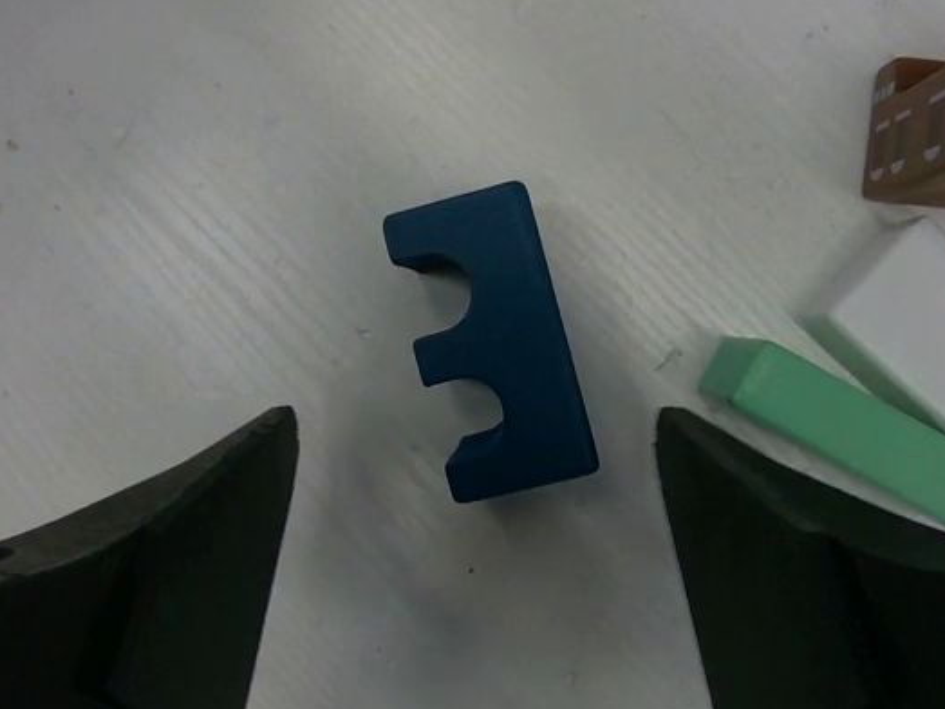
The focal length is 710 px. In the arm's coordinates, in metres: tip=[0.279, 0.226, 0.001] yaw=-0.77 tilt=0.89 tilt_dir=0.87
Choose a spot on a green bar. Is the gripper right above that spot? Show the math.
Green bar: pixel (765, 380)
Going straight down, the gripper lands at: (488, 401)
Offset right in the image ≈ 0.055 m
Offset up in the image ≈ 0.008 m
Image right, in the arm's axes = (cos(yaw), sin(yaw)) = (cos(-0.77), sin(-0.77)) = (0.718, -0.696)
Image up, in the arm's axes = (-sin(yaw), cos(yaw)) = (0.696, 0.718)
Move = offset right × image right + offset up × image up = 0.055 × (0.718, -0.696) + 0.008 × (0.696, 0.718) = (0.045, -0.033) m
Goal = tip + move = (0.279, 0.226) + (0.045, -0.033) = (0.324, 0.193) m
Length of the move = √(0.045² + (-0.033)²) = 0.056 m
Lined up (within 0.02 m)? 0.056 ≥ 0.02, so no
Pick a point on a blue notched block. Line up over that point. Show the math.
Blue notched block: pixel (506, 344)
Going straight down, the gripper lands at: (488, 401)
Offset right in the image ≈ 0.006 m
Offset up in the image ≈ 0.014 m
Image right, in the arm's axes = (cos(yaw), sin(yaw)) = (cos(-0.77), sin(-0.77)) = (0.718, -0.696)
Image up, in the arm's axes = (-sin(yaw), cos(yaw)) = (0.696, 0.718)
Move = offset right × image right + offset up × image up = 0.006 × (0.718, -0.696) + 0.014 × (0.696, 0.718) = (0.014, 0.006) m
Goal = tip + move = (0.279, 0.226) + (0.014, 0.006) = (0.293, 0.232) m
Length of the move = √(0.014² + 0.006²) = 0.015 m
Lined up to begin with (within 0.02 m)? 0.015 < 0.02, so yes
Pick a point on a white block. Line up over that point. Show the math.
White block: pixel (913, 317)
Going straight down, the gripper lands at: (488, 401)
Offset right in the image ≈ 0.091 m
Offset up in the image ≈ 0.020 m
Image right, in the arm's axes = (cos(yaw), sin(yaw)) = (cos(-0.77), sin(-0.77)) = (0.718, -0.696)
Image up, in the arm's axes = (-sin(yaw), cos(yaw)) = (0.696, 0.718)
Move = offset right × image right + offset up × image up = 0.091 × (0.718, -0.696) + 0.020 × (0.696, 0.718) = (0.079, -0.049) m
Goal = tip + move = (0.279, 0.226) + (0.079, -0.049) = (0.358, 0.177) m
Length of the move = √(0.079² + (-0.049)²) = 0.093 m
Lined up to begin with (within 0.02 m)? 0.093 ≥ 0.02, so no
